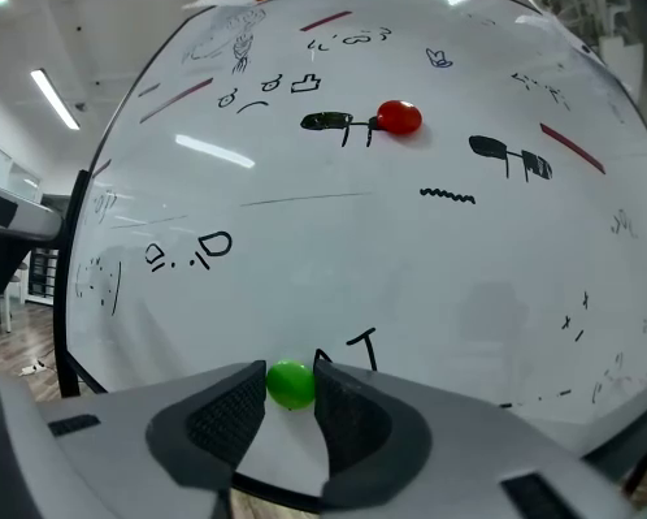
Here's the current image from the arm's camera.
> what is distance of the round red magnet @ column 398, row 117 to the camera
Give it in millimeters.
about 111 mm
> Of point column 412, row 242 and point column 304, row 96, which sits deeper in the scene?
point column 304, row 96
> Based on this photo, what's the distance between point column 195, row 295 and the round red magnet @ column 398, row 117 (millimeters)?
about 181 mm
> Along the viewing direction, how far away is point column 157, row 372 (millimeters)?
about 111 mm
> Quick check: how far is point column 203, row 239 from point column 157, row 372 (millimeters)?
about 117 mm
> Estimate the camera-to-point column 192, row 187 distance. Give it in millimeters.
about 132 mm
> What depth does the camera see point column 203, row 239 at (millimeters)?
about 123 mm
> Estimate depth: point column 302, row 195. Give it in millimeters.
about 118 mm
